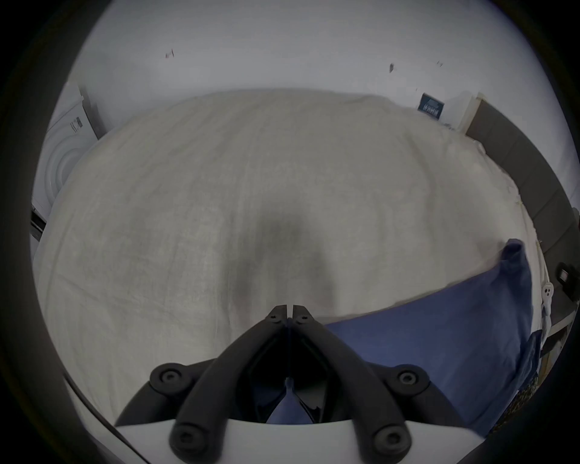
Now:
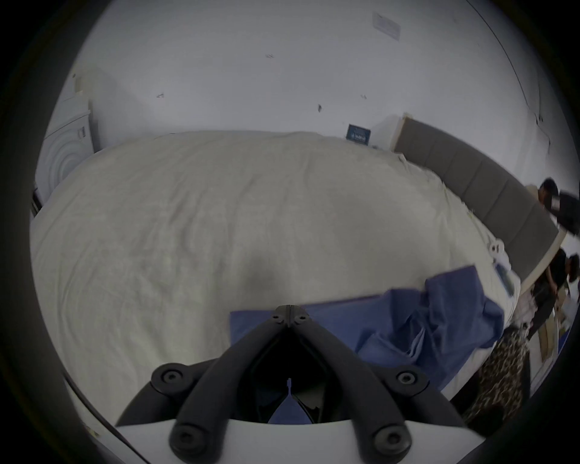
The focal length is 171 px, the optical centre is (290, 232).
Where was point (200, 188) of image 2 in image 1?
[293, 253]
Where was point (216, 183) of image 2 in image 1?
[324, 233]
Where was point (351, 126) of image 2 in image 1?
[424, 95]
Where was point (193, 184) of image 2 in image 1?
[270, 237]
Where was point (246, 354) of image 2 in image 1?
on the gripper
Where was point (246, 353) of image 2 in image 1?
on the gripper
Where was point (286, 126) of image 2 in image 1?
[349, 86]
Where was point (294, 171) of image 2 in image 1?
[428, 192]
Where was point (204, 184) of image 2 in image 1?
[299, 239]
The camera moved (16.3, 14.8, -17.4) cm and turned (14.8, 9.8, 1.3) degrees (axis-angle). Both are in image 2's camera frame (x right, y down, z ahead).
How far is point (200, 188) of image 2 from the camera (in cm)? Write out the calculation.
Match in image 1: (293, 253)
Lens distortion: too large to triangulate
Depth by eye ≈ 31.3 cm
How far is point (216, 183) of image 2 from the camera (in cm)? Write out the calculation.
Match in image 1: (324, 233)
Lens distortion: too large to triangulate
Depth by eye ≈ 33.5 cm
